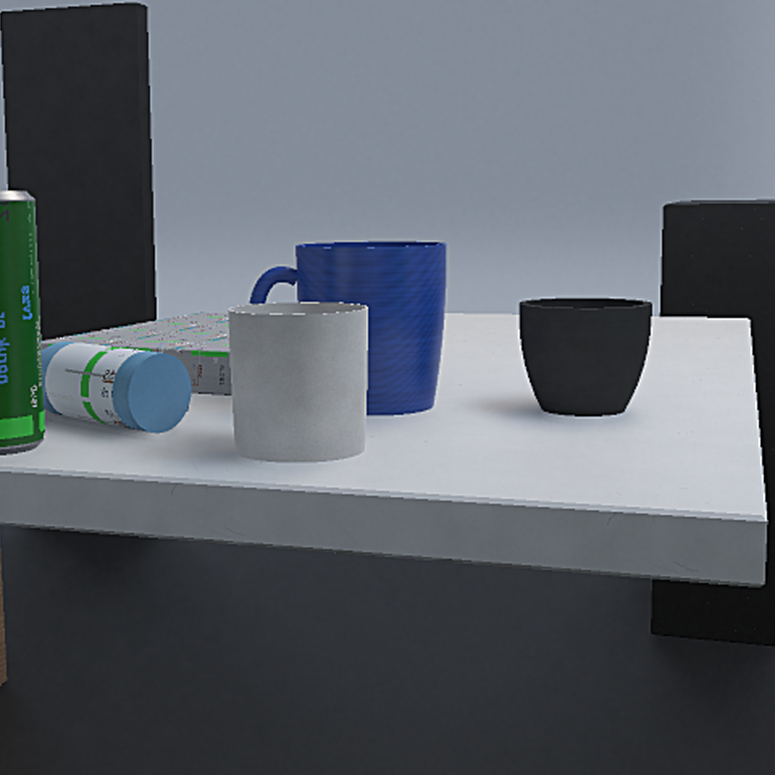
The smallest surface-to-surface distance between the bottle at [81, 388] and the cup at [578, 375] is 19.9 centimetres.
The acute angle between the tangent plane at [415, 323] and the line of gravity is 4°.
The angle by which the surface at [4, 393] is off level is 90°.
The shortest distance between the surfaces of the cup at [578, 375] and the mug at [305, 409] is 12.9 centimetres.
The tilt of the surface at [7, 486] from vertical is 0°.
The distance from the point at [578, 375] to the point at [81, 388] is 28.4 centimetres.
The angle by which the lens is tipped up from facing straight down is 81°.
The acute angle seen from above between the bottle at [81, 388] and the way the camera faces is 49°.
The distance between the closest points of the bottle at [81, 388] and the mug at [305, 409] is 3.0 centimetres.
